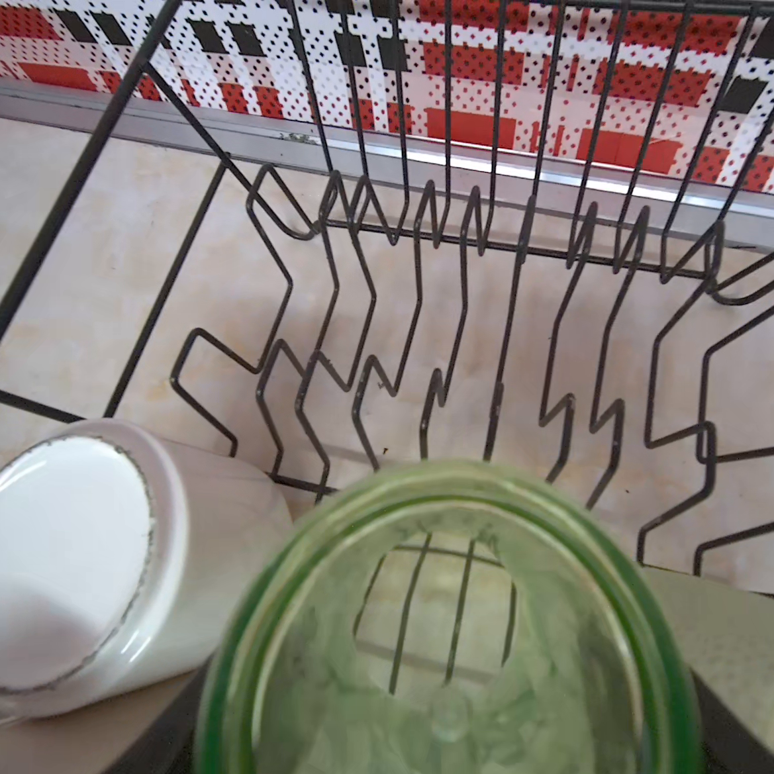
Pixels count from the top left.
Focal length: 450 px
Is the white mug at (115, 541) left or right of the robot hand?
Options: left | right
left
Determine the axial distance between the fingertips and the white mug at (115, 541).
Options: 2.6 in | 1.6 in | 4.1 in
1.6 in
